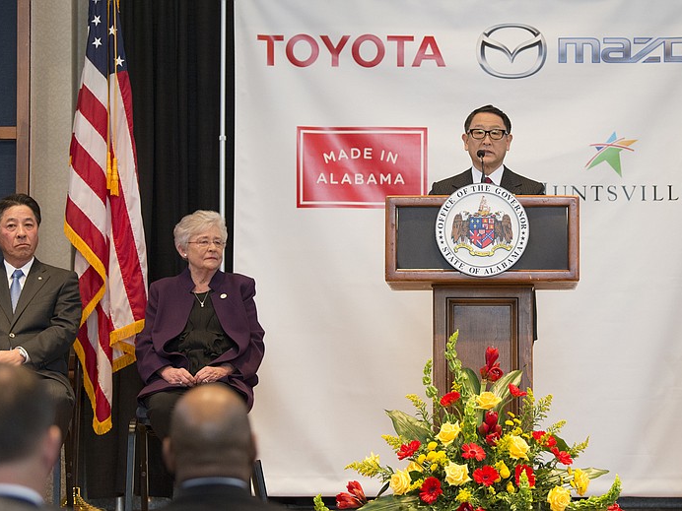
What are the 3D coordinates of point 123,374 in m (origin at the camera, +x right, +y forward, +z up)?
(-1.07, 10.27, -0.59)

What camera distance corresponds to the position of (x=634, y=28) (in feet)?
34.0

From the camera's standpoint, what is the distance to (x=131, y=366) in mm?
10258

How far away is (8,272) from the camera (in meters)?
9.07

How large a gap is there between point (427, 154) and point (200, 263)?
5.22 feet

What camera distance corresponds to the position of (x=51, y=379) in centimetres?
874

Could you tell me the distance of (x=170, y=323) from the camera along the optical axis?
9.09 meters

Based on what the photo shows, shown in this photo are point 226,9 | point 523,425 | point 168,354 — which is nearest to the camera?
point 523,425

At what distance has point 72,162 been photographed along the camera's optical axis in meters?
9.90

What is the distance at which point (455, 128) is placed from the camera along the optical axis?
33.9ft

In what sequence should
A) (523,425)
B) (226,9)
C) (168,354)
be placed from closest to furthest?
(523,425) < (168,354) < (226,9)

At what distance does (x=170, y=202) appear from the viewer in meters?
10.4

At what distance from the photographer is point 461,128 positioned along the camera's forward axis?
33.9ft

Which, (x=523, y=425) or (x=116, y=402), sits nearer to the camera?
(x=523, y=425)

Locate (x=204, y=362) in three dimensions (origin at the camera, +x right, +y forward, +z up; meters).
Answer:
(-0.59, 8.98, -0.46)

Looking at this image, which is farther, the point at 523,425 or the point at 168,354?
the point at 168,354

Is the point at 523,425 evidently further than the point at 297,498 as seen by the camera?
No

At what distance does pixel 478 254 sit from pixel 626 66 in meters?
3.90

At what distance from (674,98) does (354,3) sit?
5.44 feet

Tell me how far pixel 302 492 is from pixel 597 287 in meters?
1.77

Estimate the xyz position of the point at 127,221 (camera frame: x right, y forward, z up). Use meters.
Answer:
(-1.02, 9.94, 0.16)

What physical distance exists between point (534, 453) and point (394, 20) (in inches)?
194

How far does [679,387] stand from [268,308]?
206cm
